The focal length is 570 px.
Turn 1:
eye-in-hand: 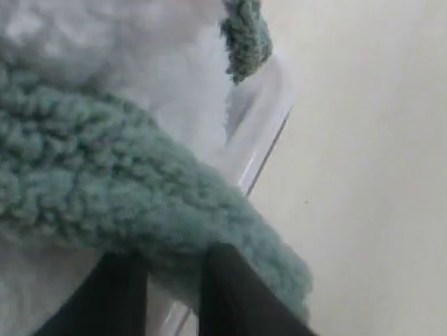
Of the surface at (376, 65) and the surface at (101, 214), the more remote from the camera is the surface at (376, 65).
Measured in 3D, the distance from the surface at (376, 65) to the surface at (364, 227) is 3.8 in.
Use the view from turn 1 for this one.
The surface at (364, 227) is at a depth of 9.4 in.
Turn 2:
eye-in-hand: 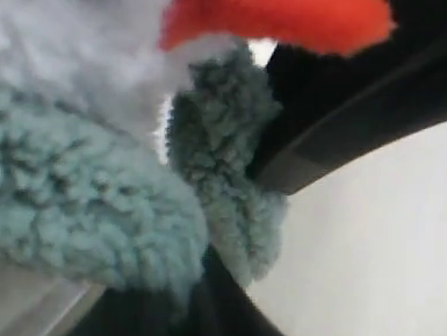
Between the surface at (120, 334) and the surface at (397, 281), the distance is 9.0 in.
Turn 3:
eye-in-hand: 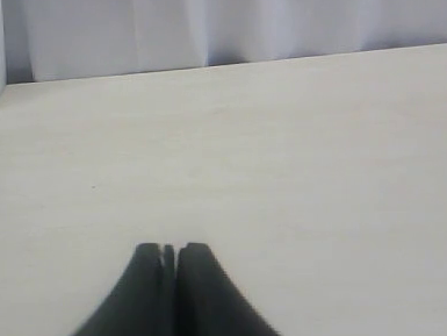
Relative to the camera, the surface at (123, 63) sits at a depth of 26.2 in.
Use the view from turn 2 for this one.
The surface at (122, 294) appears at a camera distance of 3.6 in.
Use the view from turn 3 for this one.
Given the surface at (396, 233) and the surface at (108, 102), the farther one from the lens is the surface at (108, 102).
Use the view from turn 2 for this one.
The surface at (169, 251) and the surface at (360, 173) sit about 9.2 in from each other.
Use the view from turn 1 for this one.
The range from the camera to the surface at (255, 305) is 3.6 in.
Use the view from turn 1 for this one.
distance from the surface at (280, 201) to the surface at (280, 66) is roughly 3.0 in
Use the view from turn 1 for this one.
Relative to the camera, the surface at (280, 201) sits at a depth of 9.4 in.
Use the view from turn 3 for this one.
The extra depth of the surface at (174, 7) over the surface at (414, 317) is 10.8 in.
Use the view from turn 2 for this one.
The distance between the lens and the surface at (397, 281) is 11.1 in.
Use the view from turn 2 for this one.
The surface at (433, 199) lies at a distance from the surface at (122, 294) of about 11.0 in.
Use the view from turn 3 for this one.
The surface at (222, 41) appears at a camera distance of 26.5 in.
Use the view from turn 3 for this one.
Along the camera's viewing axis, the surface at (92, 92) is 25.3 in out.
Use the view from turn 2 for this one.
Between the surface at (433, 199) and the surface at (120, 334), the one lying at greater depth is the surface at (433, 199).
